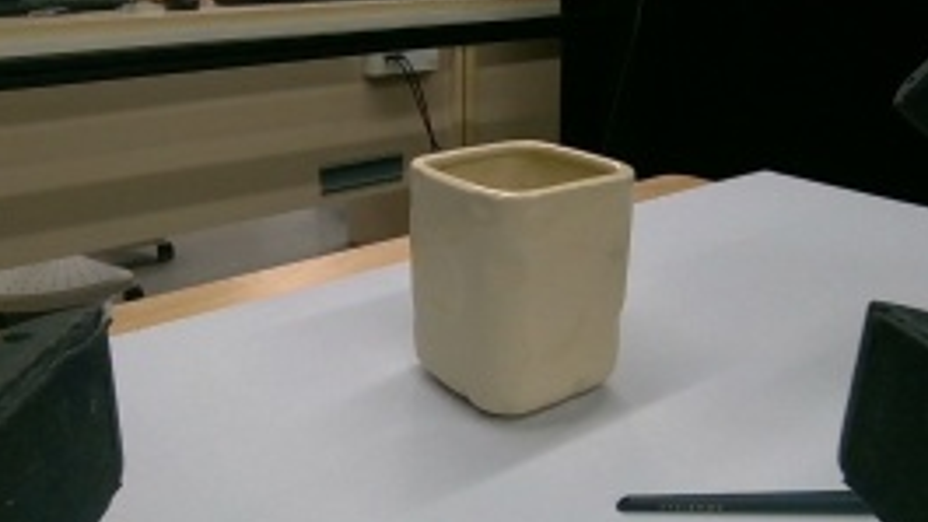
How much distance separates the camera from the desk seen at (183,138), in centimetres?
145.9 centimetres.
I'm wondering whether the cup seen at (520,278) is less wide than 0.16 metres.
Yes
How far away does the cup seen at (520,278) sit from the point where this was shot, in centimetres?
31.2 centimetres or so.
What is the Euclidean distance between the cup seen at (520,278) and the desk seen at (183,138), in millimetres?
My estimate is 1267 millimetres.
